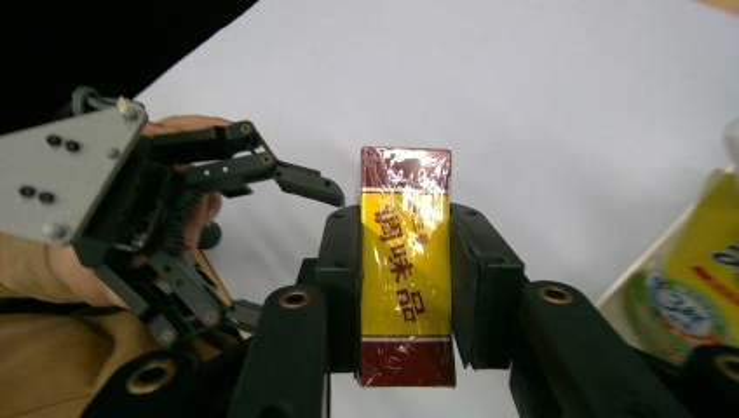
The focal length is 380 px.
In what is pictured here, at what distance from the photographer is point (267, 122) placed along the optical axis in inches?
16.96

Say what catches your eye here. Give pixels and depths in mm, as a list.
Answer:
- yellow-green packet [696,288]: 171 mm

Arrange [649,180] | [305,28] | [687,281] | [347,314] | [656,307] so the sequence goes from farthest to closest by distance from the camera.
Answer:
[305,28] > [649,180] > [656,307] > [687,281] > [347,314]

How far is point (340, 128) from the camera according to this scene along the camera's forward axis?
40.1cm

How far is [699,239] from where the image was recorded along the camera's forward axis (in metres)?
0.155

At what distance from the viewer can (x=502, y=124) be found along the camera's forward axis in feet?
1.160

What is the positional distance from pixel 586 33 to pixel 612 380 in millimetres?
418

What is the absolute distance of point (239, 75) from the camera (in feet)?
1.558

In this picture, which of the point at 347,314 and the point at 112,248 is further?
the point at 112,248

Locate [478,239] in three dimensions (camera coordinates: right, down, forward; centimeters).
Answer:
(2.5, 0.7, 8.5)

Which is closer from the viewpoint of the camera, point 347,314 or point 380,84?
point 347,314

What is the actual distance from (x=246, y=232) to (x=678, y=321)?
0.338 m

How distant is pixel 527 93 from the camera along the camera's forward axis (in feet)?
1.184

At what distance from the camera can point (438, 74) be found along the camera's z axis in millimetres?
398

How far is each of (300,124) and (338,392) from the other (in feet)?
0.890

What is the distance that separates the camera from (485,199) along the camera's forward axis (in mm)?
329

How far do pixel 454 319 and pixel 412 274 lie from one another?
0.015 metres

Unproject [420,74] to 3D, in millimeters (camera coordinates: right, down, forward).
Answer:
(56, -144, 404)
